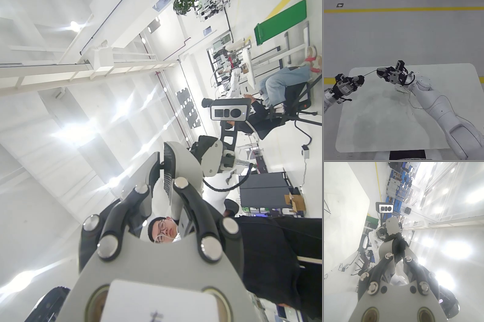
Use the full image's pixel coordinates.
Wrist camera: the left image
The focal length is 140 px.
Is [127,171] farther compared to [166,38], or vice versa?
[166,38]

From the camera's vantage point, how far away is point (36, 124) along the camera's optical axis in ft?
12.431

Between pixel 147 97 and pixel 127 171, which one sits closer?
pixel 127 171

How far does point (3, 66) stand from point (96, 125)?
240.9cm

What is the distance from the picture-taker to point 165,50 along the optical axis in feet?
20.780

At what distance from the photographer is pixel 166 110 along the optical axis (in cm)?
721.7

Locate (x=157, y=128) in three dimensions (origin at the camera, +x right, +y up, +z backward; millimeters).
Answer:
(-157, 1618, -6567)

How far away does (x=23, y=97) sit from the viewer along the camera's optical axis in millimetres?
3658

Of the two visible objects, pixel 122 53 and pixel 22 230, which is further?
pixel 122 53

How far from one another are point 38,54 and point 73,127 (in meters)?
2.083

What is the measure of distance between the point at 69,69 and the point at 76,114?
1295 millimetres

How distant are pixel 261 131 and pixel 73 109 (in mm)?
5158

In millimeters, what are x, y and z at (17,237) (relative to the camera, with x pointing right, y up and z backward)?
(-3480, -1833, -3437)

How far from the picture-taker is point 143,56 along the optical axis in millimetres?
6076

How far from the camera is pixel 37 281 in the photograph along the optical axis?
349.9 cm

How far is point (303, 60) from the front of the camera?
1.687 meters

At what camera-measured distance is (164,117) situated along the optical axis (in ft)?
23.145
